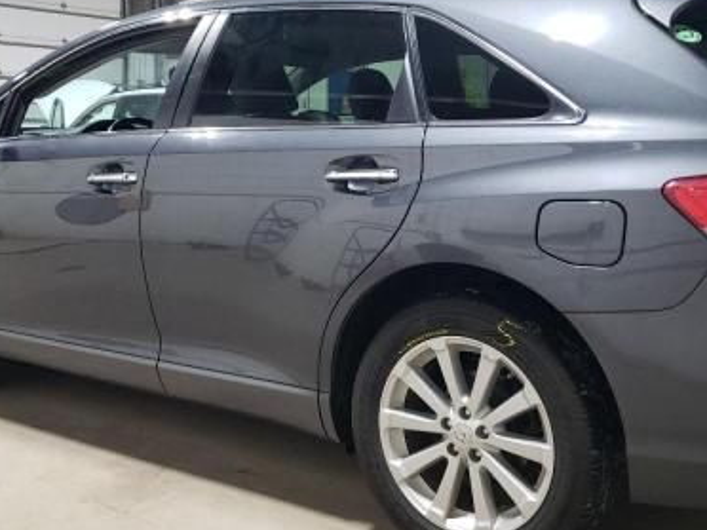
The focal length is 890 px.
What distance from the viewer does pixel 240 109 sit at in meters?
2.54

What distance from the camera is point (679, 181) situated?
1743 mm

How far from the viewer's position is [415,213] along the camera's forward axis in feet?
6.81

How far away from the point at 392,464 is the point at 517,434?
1.11ft

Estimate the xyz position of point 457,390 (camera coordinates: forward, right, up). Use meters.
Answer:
(2.09, 0.24, -0.29)

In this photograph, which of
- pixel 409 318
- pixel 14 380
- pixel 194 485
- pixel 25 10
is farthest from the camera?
pixel 25 10

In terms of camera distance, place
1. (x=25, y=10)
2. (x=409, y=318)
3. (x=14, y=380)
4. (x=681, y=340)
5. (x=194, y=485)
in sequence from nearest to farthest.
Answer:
(x=681, y=340) < (x=409, y=318) < (x=194, y=485) < (x=14, y=380) < (x=25, y=10)

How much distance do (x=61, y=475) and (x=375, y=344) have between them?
1.18 meters

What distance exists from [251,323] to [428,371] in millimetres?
521

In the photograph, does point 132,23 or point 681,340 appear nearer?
point 681,340

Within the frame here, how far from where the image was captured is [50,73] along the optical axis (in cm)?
315

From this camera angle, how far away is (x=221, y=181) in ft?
8.04

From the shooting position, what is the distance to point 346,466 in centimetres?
284

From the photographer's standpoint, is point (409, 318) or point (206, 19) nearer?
point (409, 318)

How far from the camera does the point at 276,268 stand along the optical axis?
7.67 feet

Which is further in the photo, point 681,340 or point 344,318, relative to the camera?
point 344,318

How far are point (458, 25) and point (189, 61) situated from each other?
91 centimetres

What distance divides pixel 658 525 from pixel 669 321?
87cm

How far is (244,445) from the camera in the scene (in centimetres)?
302

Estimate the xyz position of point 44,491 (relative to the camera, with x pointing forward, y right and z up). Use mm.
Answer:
(2664, -894, -656)

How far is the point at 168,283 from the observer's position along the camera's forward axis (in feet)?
8.52

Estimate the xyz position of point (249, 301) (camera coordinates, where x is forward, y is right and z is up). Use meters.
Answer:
(2.42, -0.28, -0.10)

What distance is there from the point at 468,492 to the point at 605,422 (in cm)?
44
